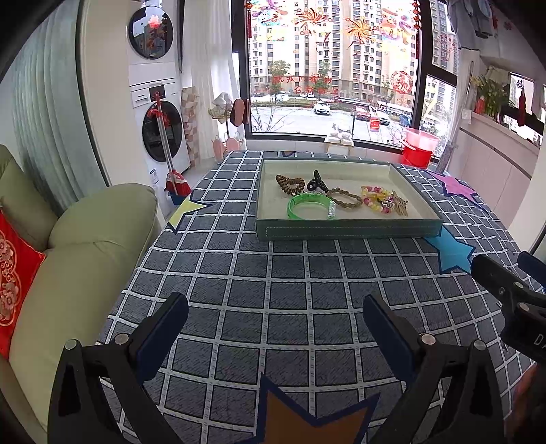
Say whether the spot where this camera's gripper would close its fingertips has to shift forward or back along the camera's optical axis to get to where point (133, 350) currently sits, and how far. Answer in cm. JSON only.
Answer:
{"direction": "back", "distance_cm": 7.5}

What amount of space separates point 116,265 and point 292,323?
416mm

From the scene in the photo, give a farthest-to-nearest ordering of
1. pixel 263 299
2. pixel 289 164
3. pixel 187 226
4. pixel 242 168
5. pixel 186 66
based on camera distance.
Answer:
pixel 186 66 → pixel 242 168 → pixel 289 164 → pixel 187 226 → pixel 263 299

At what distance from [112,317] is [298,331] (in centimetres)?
21.2

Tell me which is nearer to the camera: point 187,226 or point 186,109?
point 187,226

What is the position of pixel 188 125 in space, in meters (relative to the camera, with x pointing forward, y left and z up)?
(1.581, 0.769, 0.958)

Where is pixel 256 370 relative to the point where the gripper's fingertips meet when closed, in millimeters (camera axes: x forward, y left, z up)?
(22, 16, -82)

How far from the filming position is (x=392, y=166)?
0.399 meters

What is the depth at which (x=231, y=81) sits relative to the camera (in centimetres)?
154.9

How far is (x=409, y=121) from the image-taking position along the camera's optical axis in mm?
1623

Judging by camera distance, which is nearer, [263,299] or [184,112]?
[263,299]

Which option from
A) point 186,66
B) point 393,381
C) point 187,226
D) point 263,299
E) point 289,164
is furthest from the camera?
point 186,66

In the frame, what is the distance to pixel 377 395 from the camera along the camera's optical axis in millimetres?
125

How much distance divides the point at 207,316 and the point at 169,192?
1.364m

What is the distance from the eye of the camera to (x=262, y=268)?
24.0cm

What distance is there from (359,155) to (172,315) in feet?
7.224

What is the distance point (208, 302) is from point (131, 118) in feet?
3.335

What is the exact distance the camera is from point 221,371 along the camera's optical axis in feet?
0.493

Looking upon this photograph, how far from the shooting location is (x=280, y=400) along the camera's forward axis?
0.430 feet

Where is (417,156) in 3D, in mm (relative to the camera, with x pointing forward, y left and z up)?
(1518, -1307, 709)

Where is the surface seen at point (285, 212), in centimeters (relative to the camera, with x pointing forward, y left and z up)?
(31.4, -1.5, 3.1)

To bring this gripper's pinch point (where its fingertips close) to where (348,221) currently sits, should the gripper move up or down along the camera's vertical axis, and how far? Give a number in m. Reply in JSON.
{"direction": "up", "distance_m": 0.050}

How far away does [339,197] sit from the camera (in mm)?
349

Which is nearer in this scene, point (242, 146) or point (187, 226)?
point (187, 226)

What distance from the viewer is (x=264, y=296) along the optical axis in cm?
21.1

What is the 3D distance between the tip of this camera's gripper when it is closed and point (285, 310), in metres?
0.080

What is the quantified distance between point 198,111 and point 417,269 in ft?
6.549
